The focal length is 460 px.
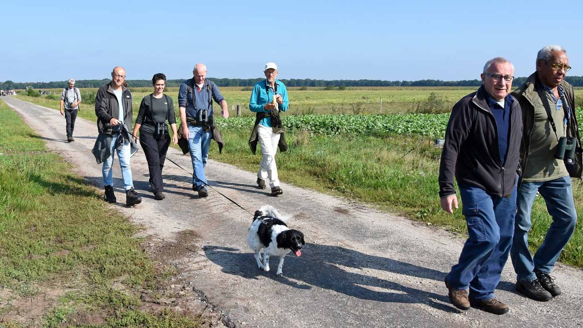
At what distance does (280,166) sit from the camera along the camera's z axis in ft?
34.6

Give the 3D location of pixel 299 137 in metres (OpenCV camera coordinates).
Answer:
(0.24, -0.78, 13.64)

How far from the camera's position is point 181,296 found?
160 inches

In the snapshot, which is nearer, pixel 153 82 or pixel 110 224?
pixel 110 224

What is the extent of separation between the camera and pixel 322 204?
24.3ft

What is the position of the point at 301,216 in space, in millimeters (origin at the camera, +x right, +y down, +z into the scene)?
(149, 773, 6688)

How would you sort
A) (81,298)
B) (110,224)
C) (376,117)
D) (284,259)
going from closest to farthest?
(81,298) → (284,259) → (110,224) → (376,117)

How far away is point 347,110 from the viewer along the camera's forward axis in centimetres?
3853

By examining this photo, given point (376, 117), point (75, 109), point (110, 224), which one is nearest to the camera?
point (110, 224)

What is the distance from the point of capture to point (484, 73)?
3.66 m

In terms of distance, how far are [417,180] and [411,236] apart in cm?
261

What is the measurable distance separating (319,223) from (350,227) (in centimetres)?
44

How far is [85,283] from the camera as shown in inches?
169

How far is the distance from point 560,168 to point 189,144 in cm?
556

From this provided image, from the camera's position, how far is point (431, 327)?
357 centimetres

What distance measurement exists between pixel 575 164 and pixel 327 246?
268 centimetres

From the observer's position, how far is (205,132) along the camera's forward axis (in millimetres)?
7910

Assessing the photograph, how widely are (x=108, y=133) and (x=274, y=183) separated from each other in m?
2.79

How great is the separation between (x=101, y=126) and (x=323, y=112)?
28.7 meters

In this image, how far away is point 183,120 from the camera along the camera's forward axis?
750cm

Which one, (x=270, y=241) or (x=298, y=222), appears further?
(x=298, y=222)

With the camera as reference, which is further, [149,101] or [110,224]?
[149,101]

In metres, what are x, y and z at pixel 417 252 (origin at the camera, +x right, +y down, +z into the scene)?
(1.45, 1.01, 5.25)
